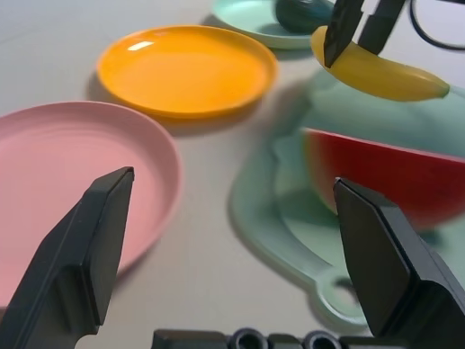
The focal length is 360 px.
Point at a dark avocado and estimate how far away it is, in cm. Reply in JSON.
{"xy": [303, 12], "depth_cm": 46.2}
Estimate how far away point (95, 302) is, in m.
0.087
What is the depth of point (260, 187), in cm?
27.5
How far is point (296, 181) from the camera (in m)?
0.280
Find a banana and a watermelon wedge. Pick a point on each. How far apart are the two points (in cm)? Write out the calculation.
Banana: at (380, 77), depth ≈ 31.6 cm
Watermelon wedge: at (433, 187), depth ≈ 21.6 cm
Gap in the image plane ≈ 9.5 cm
Depth gap = 31.6 - 21.6 = 10.0 cm
Straight-line distance = √(gap in the image plane² + depth gap²) = √(9.5² + 10.0²) = 13.8 cm
